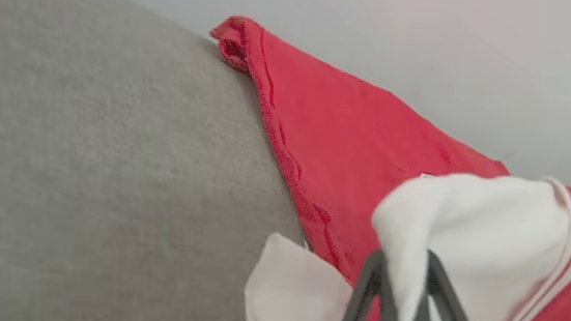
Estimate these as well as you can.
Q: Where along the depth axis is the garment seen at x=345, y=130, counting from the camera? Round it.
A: About 0.33m.
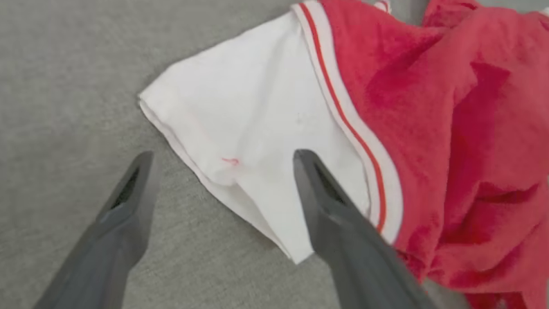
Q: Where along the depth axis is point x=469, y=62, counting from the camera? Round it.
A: About 0.24m.
